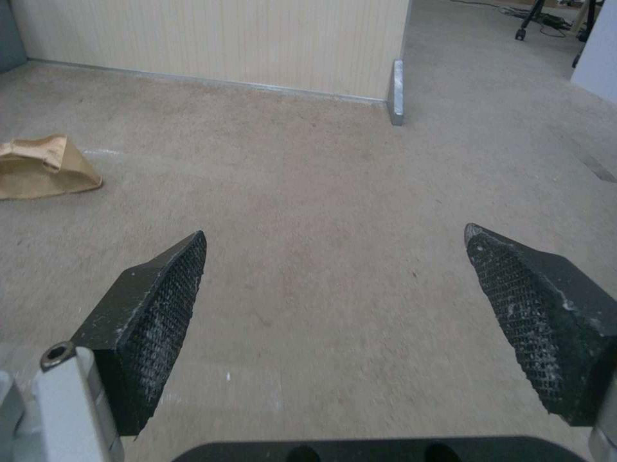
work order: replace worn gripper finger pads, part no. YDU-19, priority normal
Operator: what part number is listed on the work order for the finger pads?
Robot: YDU-19
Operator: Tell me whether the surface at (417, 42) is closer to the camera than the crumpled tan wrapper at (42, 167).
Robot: no
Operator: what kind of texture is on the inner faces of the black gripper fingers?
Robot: a bumpy, grid-like texture
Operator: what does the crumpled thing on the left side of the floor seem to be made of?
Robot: brown paper
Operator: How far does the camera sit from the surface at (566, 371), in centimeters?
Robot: 8.0 centimeters
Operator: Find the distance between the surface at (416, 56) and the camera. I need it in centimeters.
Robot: 148.9 centimeters
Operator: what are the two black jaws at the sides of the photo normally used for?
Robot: gripping and picking things up
